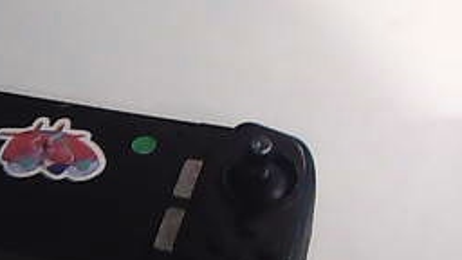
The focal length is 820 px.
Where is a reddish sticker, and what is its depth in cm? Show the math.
Location: (56, 150)
Edges: (0, 149), (100, 149)
Apparent size = 100 − 0 = 100 px
True size ≈ 4.2 cm
Distance = focal length × true size ÷ apparent size = 820 × 4.2 ÷ 100 = 34.4 cm
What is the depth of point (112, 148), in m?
0.34
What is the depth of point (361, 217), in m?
0.35
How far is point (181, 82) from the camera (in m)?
0.41
